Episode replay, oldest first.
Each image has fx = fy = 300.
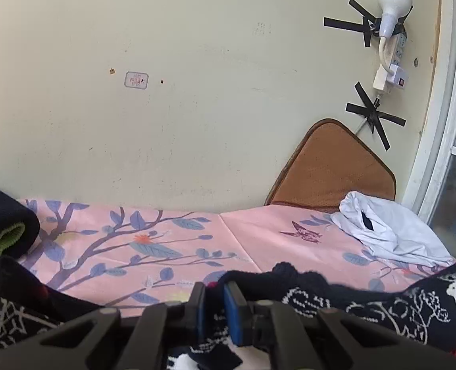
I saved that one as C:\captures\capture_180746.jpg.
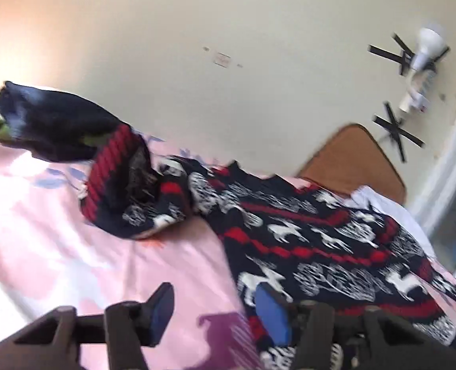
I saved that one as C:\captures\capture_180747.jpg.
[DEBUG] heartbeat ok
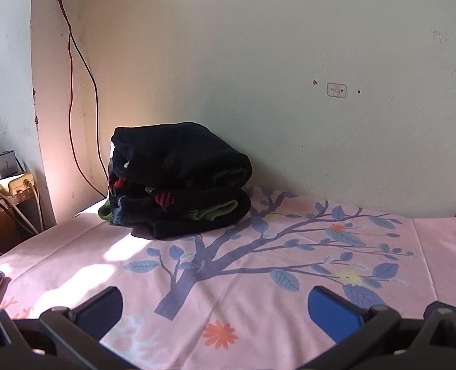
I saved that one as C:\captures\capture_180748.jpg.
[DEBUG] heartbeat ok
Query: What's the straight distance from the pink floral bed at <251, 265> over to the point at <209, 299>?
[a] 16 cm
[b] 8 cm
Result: b
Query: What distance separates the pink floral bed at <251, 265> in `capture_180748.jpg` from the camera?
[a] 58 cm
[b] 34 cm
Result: b
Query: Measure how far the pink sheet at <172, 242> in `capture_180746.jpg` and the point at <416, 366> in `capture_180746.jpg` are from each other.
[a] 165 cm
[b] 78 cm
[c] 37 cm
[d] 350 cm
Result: c
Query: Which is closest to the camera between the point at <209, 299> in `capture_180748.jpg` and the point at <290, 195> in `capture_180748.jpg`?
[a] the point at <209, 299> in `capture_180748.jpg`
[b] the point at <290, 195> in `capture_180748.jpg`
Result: a
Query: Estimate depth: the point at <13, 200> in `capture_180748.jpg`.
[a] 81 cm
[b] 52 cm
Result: b
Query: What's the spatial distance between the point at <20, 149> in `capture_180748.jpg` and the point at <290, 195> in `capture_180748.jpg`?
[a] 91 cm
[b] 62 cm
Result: b
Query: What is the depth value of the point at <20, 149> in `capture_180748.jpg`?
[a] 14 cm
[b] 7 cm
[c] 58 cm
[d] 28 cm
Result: c
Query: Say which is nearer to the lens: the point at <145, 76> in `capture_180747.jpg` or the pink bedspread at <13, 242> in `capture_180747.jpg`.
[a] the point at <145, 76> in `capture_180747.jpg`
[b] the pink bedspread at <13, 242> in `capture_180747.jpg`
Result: b
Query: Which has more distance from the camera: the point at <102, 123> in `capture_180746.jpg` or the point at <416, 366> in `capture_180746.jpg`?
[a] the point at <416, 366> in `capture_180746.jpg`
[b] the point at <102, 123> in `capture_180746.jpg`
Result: b
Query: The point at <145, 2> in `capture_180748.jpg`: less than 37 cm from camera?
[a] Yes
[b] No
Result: b
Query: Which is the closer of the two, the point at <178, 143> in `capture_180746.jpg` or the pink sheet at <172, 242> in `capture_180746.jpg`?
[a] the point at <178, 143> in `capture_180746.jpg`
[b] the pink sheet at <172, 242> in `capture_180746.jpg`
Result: b
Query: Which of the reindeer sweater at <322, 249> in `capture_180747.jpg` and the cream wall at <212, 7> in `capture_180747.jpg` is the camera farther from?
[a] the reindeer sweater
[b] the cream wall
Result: b
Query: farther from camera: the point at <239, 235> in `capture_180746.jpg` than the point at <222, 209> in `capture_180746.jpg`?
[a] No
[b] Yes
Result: a
